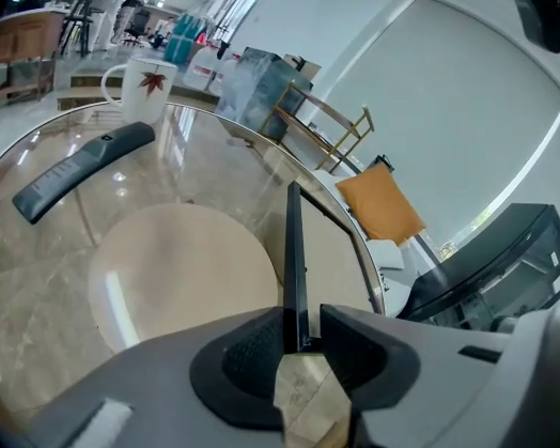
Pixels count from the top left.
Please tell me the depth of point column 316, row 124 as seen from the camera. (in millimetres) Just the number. 1563
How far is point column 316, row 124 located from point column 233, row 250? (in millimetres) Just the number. 1692
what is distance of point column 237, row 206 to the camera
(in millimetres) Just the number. 482
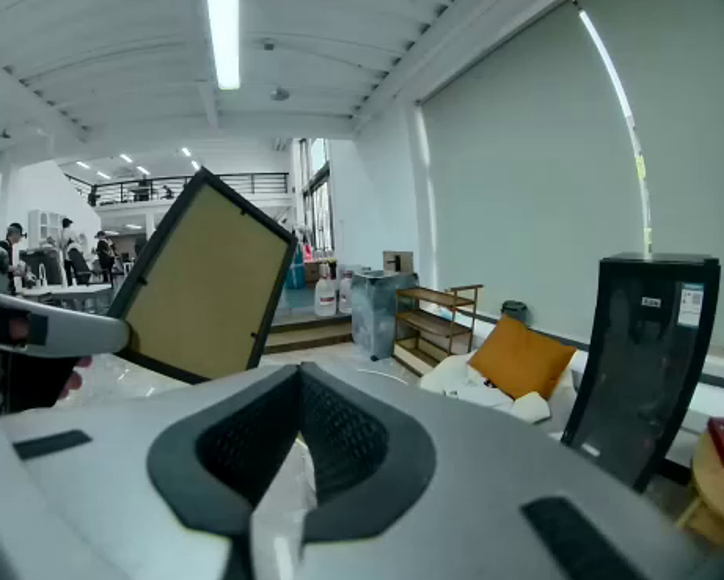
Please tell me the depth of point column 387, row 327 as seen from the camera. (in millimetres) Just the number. 2257
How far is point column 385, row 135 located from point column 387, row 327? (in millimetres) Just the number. 2065
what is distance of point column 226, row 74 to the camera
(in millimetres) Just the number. 1130
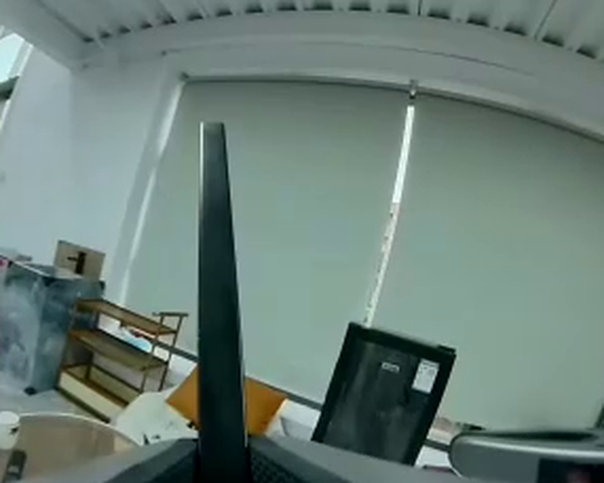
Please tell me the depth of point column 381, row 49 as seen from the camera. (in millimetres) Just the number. 1963
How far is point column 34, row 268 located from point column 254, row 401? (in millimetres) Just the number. 1546
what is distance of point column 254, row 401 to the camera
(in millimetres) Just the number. 1510
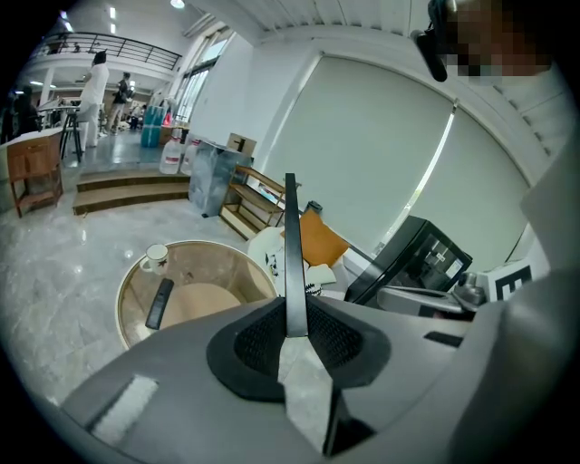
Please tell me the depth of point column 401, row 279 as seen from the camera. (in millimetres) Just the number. 605
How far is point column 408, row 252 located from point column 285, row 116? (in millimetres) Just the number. 1885
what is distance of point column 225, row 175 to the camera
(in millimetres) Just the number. 1320
